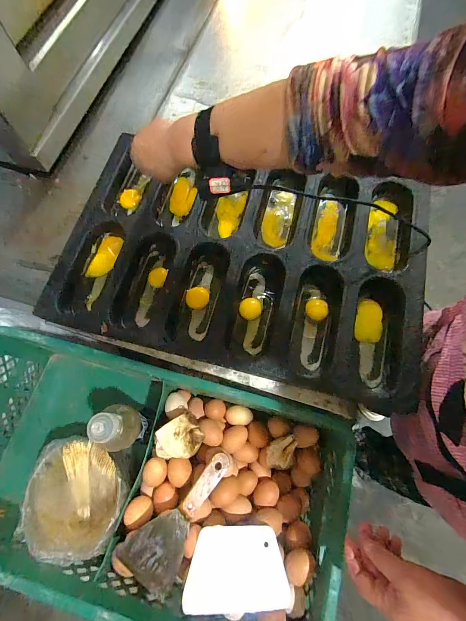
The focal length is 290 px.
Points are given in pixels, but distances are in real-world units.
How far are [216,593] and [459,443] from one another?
15.21 inches

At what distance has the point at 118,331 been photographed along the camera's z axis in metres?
0.50

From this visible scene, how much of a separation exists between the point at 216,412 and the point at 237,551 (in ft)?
0.69

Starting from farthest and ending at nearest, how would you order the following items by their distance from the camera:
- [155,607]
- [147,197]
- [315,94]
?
1. [147,197]
2. [155,607]
3. [315,94]

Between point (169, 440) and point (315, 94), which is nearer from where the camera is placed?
point (315, 94)

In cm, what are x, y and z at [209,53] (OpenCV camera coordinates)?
(-6.1, -66.0, 75.6)

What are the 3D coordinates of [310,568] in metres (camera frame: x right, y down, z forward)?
(0.115, 0.380, 0.434)

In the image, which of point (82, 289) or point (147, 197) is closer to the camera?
point (82, 289)

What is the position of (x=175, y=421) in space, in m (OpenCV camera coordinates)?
(-0.097, 0.186, 0.493)

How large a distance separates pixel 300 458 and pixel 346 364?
203mm

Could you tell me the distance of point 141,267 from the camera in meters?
0.54

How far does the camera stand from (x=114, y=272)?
0.54 meters

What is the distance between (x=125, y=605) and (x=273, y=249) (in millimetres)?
562

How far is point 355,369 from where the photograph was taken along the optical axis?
0.46 m

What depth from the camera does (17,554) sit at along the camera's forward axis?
0.45 meters

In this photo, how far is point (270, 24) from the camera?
1.04 meters

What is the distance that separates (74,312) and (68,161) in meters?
0.39

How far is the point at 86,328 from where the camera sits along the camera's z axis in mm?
506

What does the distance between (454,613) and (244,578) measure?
0.885 feet

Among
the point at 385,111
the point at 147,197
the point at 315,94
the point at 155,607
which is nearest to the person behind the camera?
the point at 385,111

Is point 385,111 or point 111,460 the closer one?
point 385,111

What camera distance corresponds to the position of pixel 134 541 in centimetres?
42.7

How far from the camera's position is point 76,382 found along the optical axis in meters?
0.66
